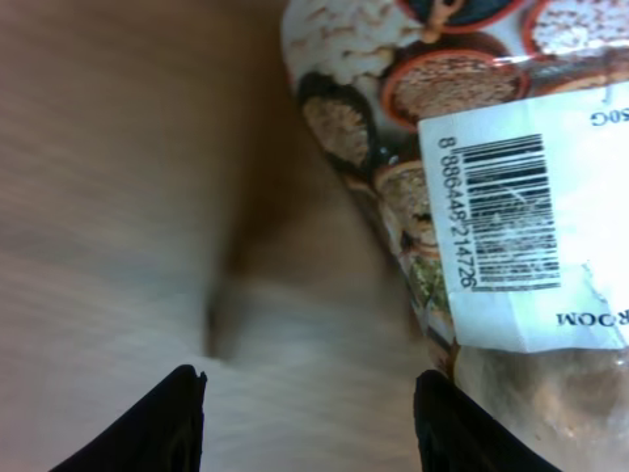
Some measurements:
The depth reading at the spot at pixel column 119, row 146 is 3.5 inches.
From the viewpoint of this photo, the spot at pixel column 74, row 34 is 3.2 inches away.
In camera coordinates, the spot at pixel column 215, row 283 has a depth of 4.0 inches.
